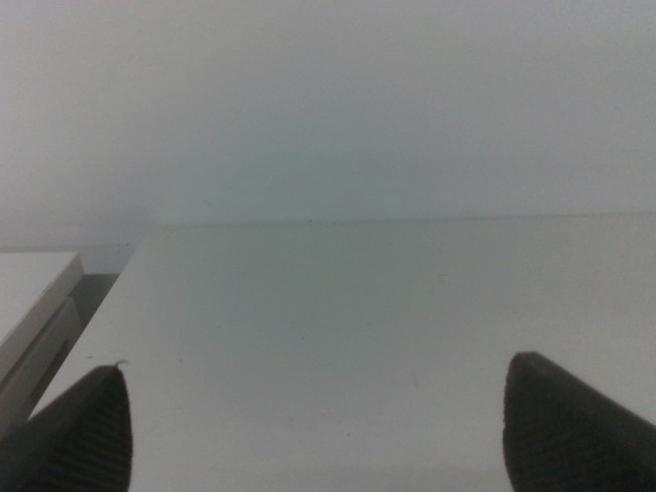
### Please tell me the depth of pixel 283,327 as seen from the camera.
I'd estimate 47.6 centimetres.

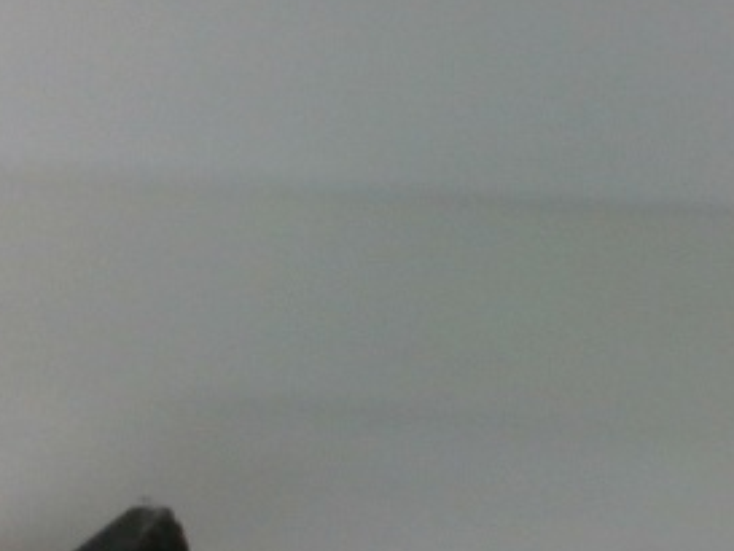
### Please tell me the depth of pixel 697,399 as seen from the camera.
I'd estimate 50.9 centimetres.

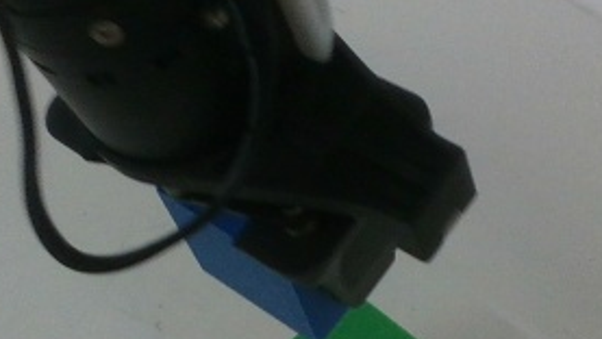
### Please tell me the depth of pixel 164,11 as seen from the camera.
I'd estimate 18.5 centimetres.

